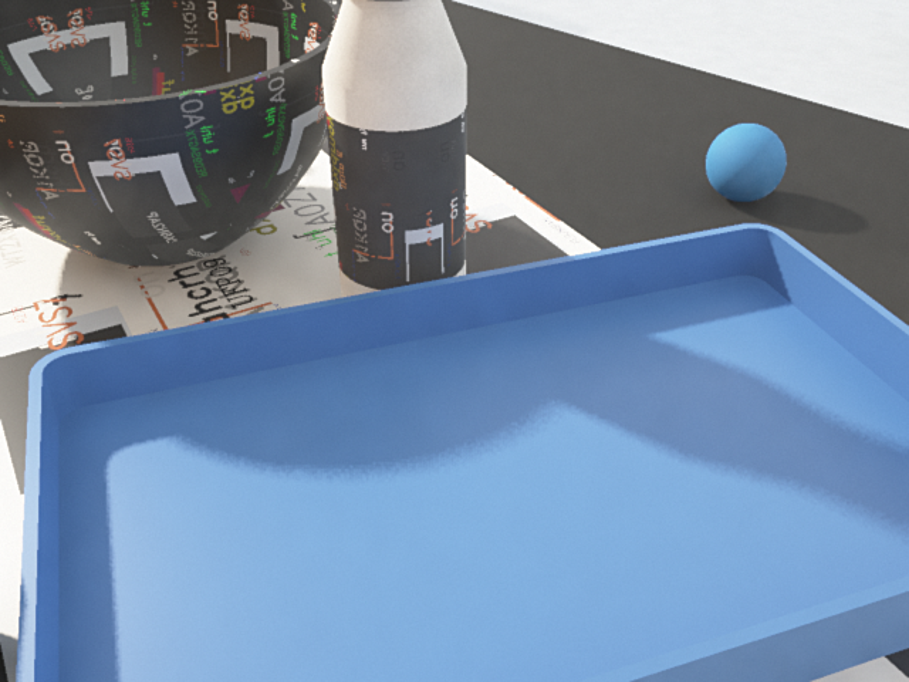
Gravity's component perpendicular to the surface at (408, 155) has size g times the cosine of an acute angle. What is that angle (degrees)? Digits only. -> 90
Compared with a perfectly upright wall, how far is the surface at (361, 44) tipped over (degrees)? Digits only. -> 21
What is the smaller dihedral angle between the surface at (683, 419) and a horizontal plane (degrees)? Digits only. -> 0
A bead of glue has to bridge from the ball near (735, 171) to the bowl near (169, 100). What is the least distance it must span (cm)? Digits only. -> 15.5
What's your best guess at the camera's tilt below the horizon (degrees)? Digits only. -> 35
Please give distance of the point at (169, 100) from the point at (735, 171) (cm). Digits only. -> 22.4
